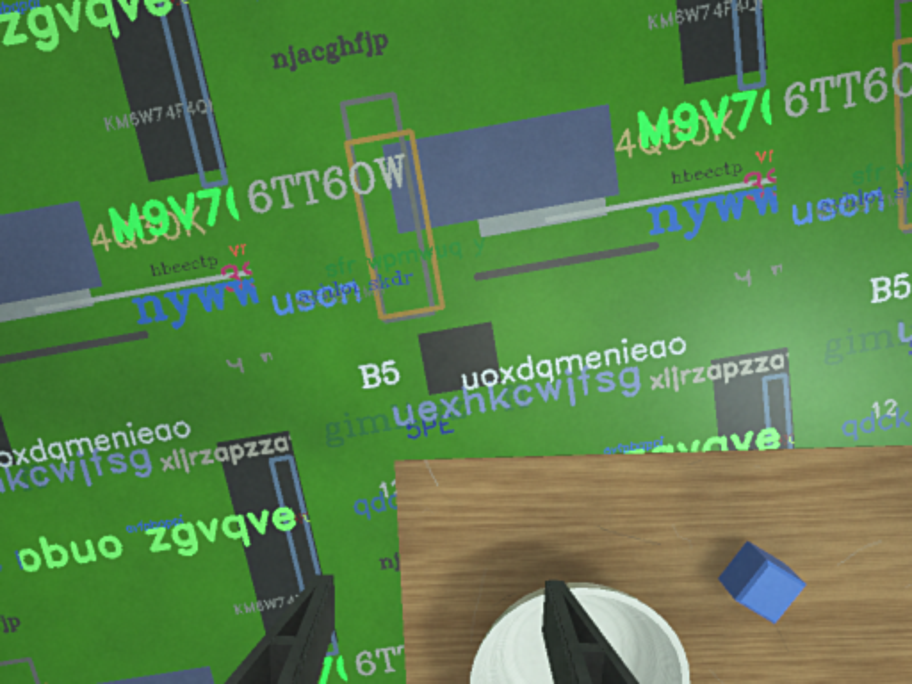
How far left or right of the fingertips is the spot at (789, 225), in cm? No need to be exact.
right: 14 cm
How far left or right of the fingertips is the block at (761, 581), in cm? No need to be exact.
right: 13 cm
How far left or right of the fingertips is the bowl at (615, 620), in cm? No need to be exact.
right: 8 cm
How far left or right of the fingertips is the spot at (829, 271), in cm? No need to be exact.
right: 16 cm
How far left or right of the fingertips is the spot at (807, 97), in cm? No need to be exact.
right: 14 cm
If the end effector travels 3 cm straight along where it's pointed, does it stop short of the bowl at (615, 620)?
yep
